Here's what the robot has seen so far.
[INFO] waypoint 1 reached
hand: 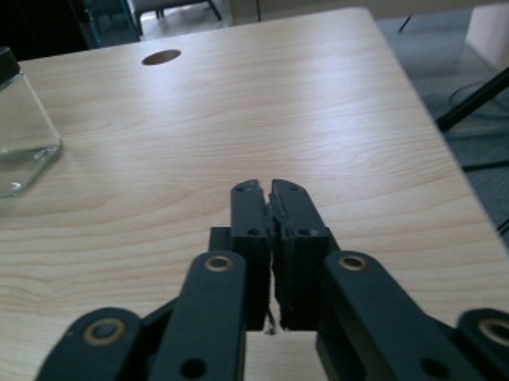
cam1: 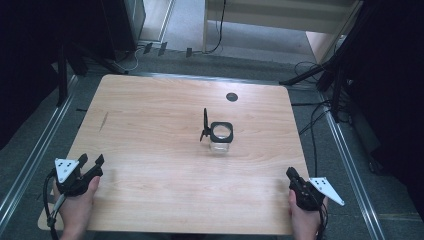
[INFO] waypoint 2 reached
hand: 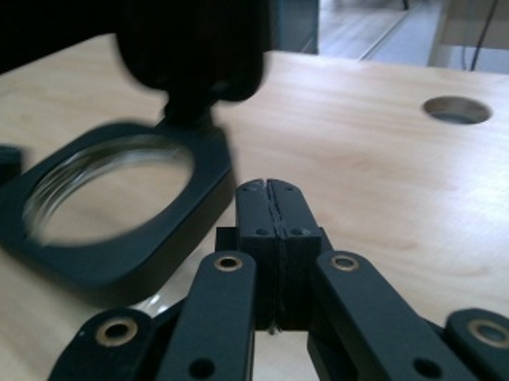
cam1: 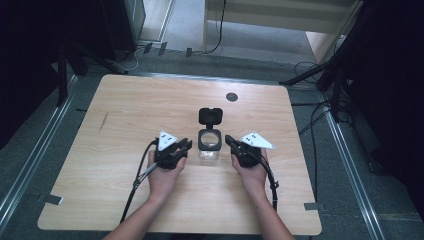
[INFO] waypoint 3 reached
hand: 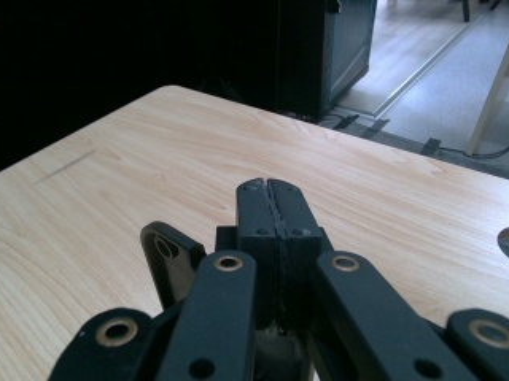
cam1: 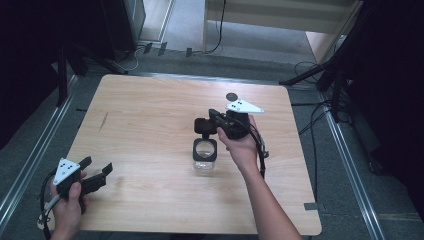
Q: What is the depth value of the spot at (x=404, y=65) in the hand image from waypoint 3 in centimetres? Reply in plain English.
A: I'd say 208.3 centimetres.
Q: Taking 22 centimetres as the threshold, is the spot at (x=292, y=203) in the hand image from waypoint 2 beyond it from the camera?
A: No.
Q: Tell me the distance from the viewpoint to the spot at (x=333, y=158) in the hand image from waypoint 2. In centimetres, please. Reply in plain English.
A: Looks like 25.4 centimetres.
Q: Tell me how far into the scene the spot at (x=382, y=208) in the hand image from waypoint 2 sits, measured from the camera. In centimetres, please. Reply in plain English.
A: Depth: 21.1 centimetres.
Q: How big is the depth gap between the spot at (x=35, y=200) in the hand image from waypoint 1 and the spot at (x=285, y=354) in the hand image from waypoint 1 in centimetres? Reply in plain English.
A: 9.9 centimetres, approximately.
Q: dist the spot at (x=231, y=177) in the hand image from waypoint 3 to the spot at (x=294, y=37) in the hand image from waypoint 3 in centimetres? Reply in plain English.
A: About 112.6 centimetres, straight-line.
